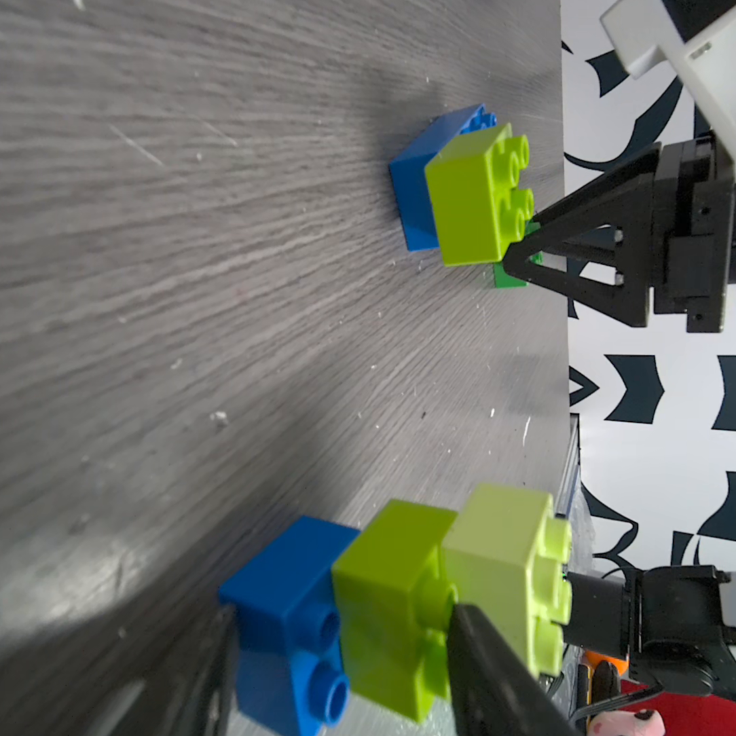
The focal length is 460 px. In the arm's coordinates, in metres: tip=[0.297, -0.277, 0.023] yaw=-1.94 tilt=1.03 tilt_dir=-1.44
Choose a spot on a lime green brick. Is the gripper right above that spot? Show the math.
Lime green brick: pixel (377, 599)
Going straight down, the gripper lands at: (325, 636)
Error right in the picture ≈ -0.002 m
Error up in the picture ≈ 0.012 m
Picture right, in the arm's axes = (cos(yaw), sin(yaw)) = (cos(-1.94), sin(-1.94)) = (-0.361, -0.933)
Picture up, in the arm's axes = (-sin(yaw), cos(yaw)) = (0.933, -0.361)
Move = error right × picture right + error up × picture up = -0.002 × (-0.361, -0.933) + 0.012 × (0.933, -0.361) = (0.012, -0.002) m
New position = tip + move = (0.297, -0.277) + (0.012, -0.002) = (0.309, -0.279) m
Distance to move = √(0.012² + (-0.002)²) = 0.012 m
Lined up (within 0.02 m)? 0.012 < 0.02, so yes
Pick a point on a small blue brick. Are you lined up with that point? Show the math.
Small blue brick: pixel (287, 640)
Going straight down, the gripper lands at: (325, 636)
Error right in the picture ≈ -0.016 m
Error up in the picture ≈ 0.008 m
Picture right, in the arm's axes = (cos(yaw), sin(yaw)) = (cos(-1.94), sin(-1.94)) = (-0.361, -0.933)
Picture up, in the arm's axes = (-sin(yaw), cos(yaw)) = (0.933, -0.361)
Move = error right × picture right + error up × picture up = -0.016 × (-0.361, -0.933) + 0.008 × (0.933, -0.361) = (0.013, 0.012) m
New position = tip + move = (0.297, -0.277) + (0.013, 0.012) = (0.310, -0.265) m
Distance to move = √(0.013² + 0.012²) = 0.018 m
Lined up (within 0.02 m)? 0.018 < 0.02, so yes
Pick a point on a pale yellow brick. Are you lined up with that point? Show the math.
Pale yellow brick: pixel (505, 570)
Going straight down, the gripper lands at: (325, 636)
Error right in the picture ≈ 0.013 m
Error up in the picture ≈ 0.016 m
Picture right, in the arm's axes = (cos(yaw), sin(yaw)) = (cos(-1.94), sin(-1.94)) = (-0.361, -0.933)
Picture up, in the arm's axes = (-sin(yaw), cos(yaw)) = (0.933, -0.361)
Move = error right × picture right + error up × picture up = 0.013 × (-0.361, -0.933) + 0.016 × (0.933, -0.361) = (0.010, -0.018) m
New position = tip + move = (0.297, -0.277) + (0.010, -0.018) = (0.307, -0.295) m
Distance to move = √(0.010² + (-0.018)²) = 0.021 m
Lined up (within 0.02 m)? 0.021 ≥ 0.02, so no
